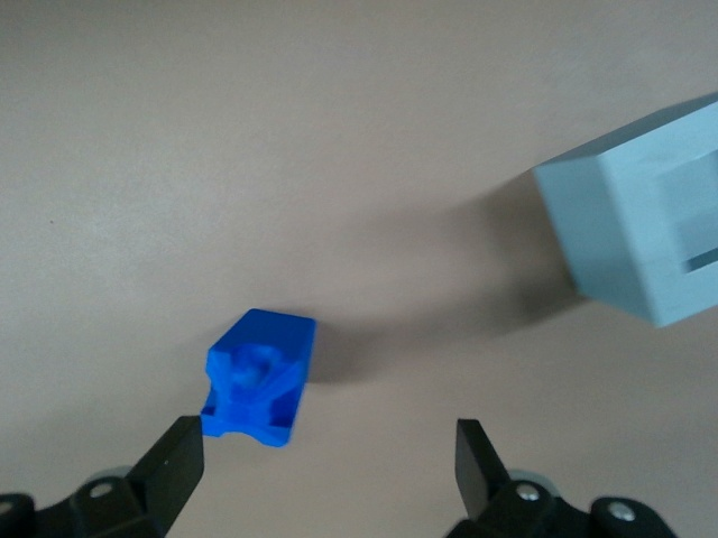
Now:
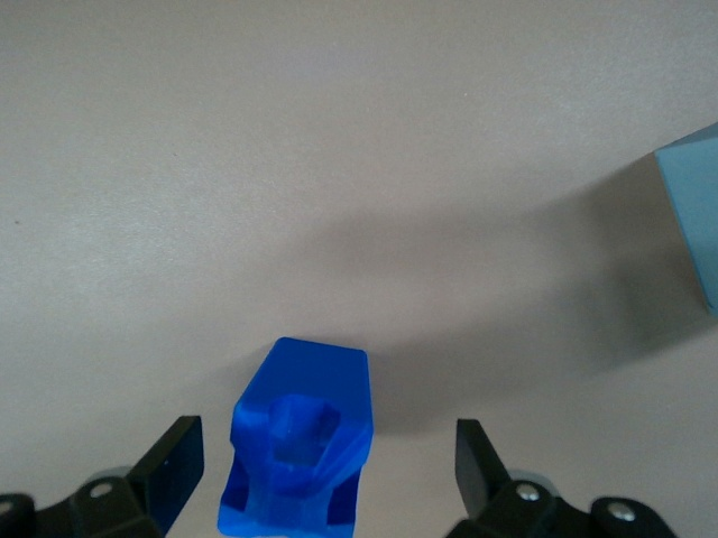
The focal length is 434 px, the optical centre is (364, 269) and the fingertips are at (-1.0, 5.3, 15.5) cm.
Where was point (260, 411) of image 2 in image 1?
[225, 352]
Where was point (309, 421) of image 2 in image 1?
[261, 362]
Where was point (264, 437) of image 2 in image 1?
[227, 370]
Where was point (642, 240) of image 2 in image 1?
[525, 237]
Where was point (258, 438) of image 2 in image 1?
[223, 370]
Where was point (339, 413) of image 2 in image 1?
[282, 355]
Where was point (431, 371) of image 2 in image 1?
[364, 337]
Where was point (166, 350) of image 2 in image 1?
[164, 318]
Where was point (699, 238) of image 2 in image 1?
[568, 236]
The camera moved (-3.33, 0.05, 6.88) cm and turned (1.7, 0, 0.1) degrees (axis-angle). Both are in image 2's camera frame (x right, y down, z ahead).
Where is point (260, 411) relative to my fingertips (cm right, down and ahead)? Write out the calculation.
In image 1: (225, 352)
Lens distortion: small
With the camera's turn undone = (225, 352) rotated by (-1.7, 0, -0.1) degrees = (224, 366)
Shift in y = 366 - 411 = -45 px
Pixels from centre = 366 - 269 = 97 px
Depth = (focal length × move down - pixels from centre × move ahead) / shift = (434 × 0.05 - 97 × 6.88) / (-45) = (21.7 - 667.36) / (-45) = -645.66 / (-45) = 14.3 cm
Right of the camera = (x - centre x) × depth / focal length = (260 - 364) × 14.3 / 434 = -3.4 cm
Down from the camera = (y - centre y) × depth / focal length = (411 - 269) × 14.3 / 434 = 4.7 cm
From the fingertips = (right, down, depth) - fingertips = (-3.4, 4.7, 14.3) - (-1.0, 5.3, 15.5) = (-2.4, -0.6, -1.2) cm
Between the fingers? maybe
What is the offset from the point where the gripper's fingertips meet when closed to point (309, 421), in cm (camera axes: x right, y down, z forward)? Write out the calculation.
In image 1: (261, 362)
Lens distortion: small
With the camera's turn undone = (261, 362) rotated by (-1.7, 0, -0.1) degrees = (260, 376)
Shift in x = 260 - 309 = -49 px
Pixels from centre = 260 - 364 = -104 px
Depth = (focal length × move right - pixels from centre × move ahead) / shift = (434 × (-3.33) - (-104) × 6.88) / (-49) = (-1445.22 - (-715.52)) / (-49) = -729.7 / (-49) = 14.9 cm
Right of the camera = (x - centre x) × depth / focal length = (309 - 364) × 14.9 / 434 = -1.9 cm
Down from the camera = (y - centre y) × depth / focal length = (421 - 269) × 14.9 / 434 = 5.2 cm
From the fingertips = (right, down, depth) - fingertips = (-1.9, 5.2, 14.9) - (-1.0, 5.3, 15.5) = (-0.9, -0.1, -0.6) cm
Between the fingers? yes
